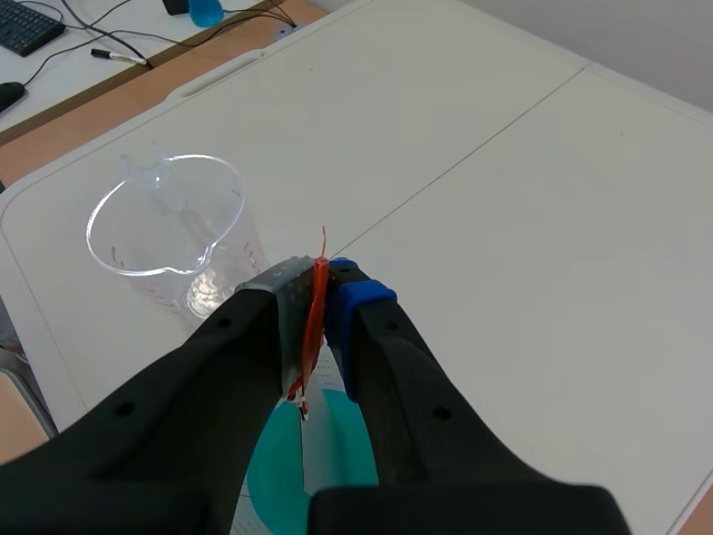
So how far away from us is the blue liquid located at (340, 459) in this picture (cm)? ~24.2 cm
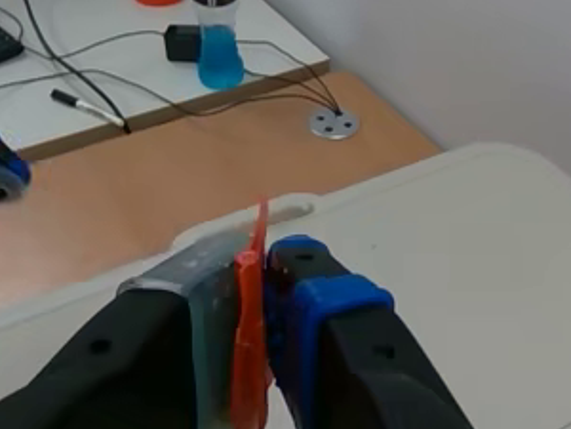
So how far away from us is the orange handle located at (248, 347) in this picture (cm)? ~11.9 cm
